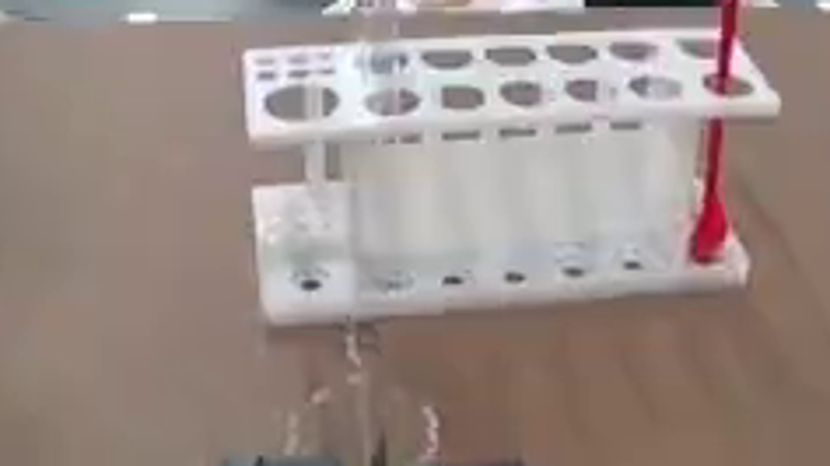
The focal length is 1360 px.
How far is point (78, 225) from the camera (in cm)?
64.0
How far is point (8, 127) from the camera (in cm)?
71.6
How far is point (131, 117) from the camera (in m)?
0.731
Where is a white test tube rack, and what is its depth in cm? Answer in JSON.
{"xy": [481, 169], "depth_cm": 58.8}
